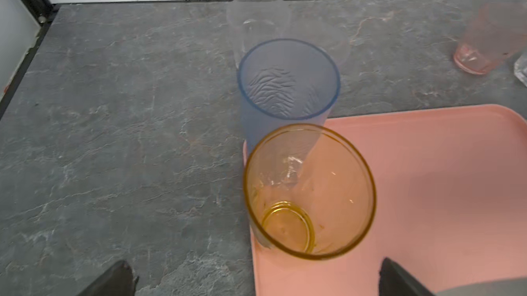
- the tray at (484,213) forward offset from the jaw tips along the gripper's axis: 16 centimeters
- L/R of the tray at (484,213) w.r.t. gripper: right
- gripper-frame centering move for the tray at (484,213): 26 centimeters right and 13 centimeters down
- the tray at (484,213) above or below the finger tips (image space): above
